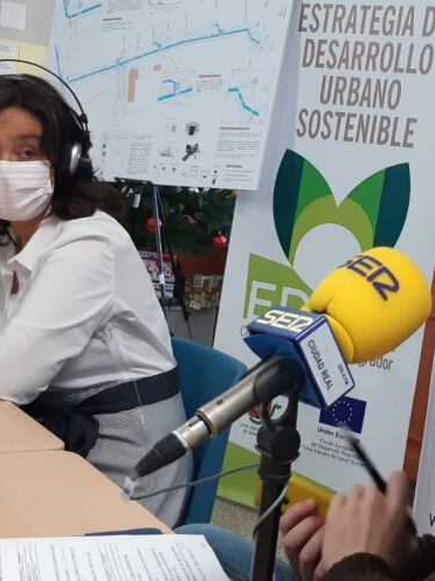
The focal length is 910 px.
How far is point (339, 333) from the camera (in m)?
0.88
